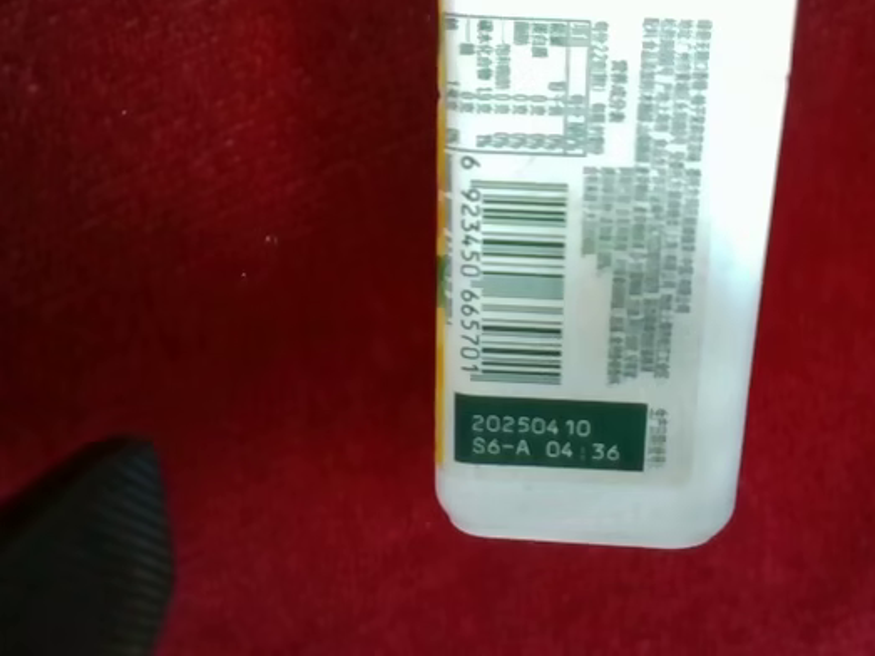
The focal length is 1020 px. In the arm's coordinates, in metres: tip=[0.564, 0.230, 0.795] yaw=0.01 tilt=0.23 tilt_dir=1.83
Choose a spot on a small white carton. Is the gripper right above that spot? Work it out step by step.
Small white carton: pixel (601, 255)
Where the gripper would land: (573, 459)
Offset right in the image ≈ 0.004 m
Offset up in the image ≈ 0.027 m
Image right, in the arm's axes = (cos(yaw), sin(yaw)) = (cos(0.01), sin(0.01)) = (1.000, 0.010)
Image up, in the arm's axes = (-sin(yaw), cos(yaw)) = (-0.010, 1.000)
Move = offset right · image right + offset up · image up = 0.004 · (1.000, 0.010) + 0.027 · (-0.010, 1.000) = (0.004, 0.027) m
Target = tip + move = (0.564, 0.230) + (0.004, 0.027) = (0.568, 0.257) m
Distance to move = √(0.004² + 0.027²) = 0.027 m
Lined up (within 0.02 m)? 0.027 ≥ 0.02, so no
